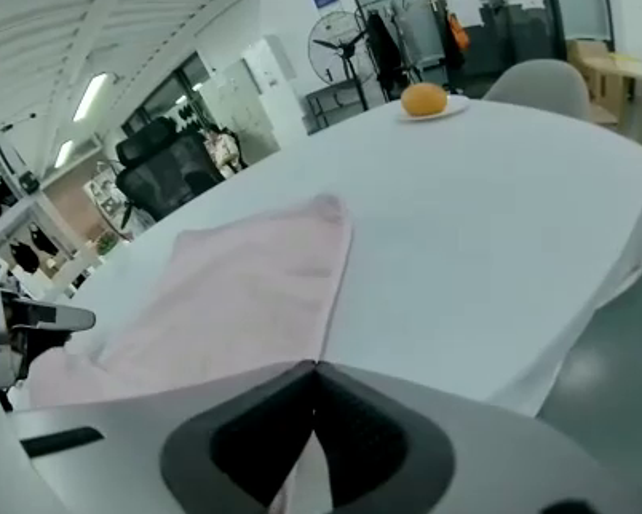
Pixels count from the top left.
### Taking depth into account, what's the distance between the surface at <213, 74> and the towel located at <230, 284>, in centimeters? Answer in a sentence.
The surface at <213, 74> and the towel located at <230, 284> sit about 420.9 cm from each other.

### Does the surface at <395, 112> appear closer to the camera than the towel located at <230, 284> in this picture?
no

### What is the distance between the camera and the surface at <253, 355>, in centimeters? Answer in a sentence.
Seen from the camera, the surface at <253, 355> lies at a depth of 17.2 cm.

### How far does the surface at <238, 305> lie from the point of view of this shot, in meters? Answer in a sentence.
The camera is separated from the surface at <238, 305> by 0.222 m.

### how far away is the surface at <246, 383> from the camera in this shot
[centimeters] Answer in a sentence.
The depth of the surface at <246, 383> is 15.5 cm.

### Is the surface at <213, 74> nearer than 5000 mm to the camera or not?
yes

